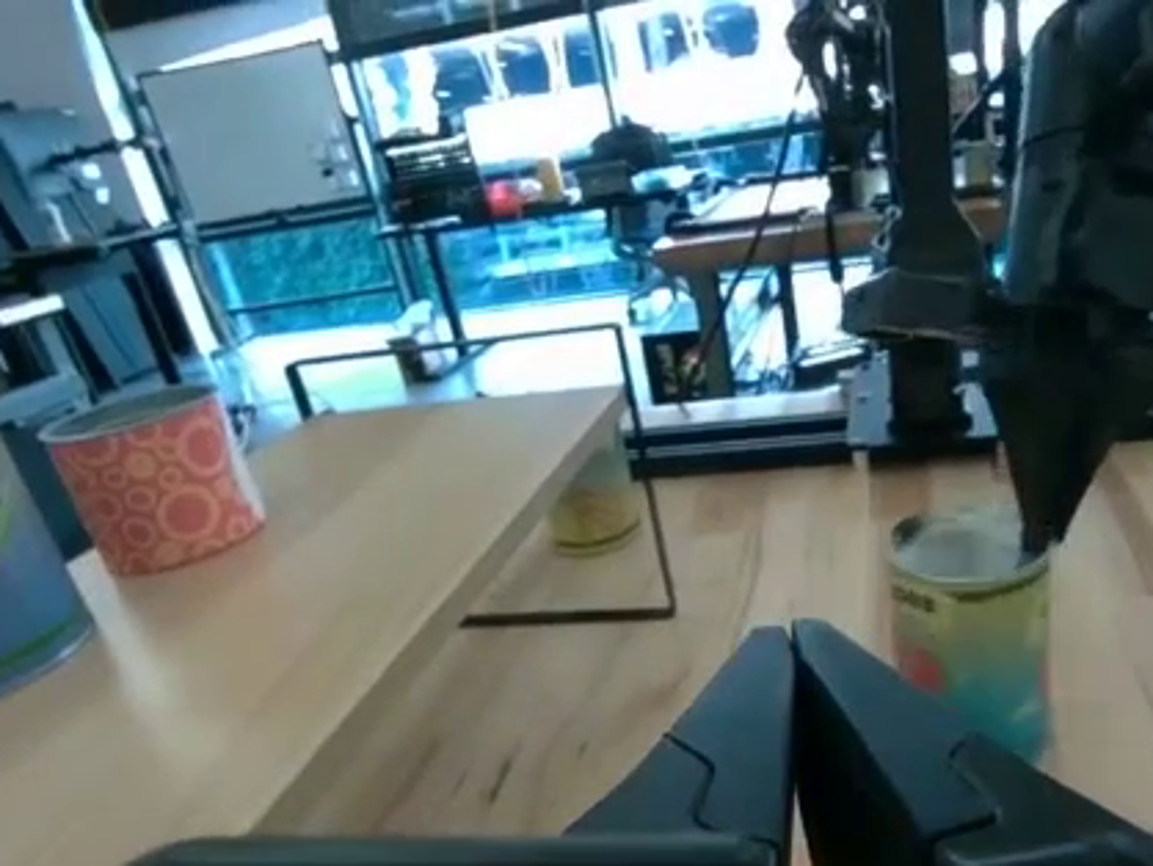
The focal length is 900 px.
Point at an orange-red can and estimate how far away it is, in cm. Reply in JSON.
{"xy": [150, 464], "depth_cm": 32.8}
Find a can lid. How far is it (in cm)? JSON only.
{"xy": [958, 547], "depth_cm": 37.6}
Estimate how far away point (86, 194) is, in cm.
356.8
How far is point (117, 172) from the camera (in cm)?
367.8
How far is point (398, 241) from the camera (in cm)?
384.1
